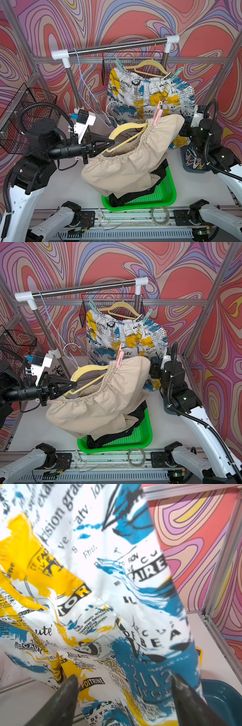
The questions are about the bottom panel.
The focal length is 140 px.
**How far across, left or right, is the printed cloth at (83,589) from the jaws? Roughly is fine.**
Should be 3 cm left.

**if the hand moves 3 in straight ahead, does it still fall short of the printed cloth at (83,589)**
no

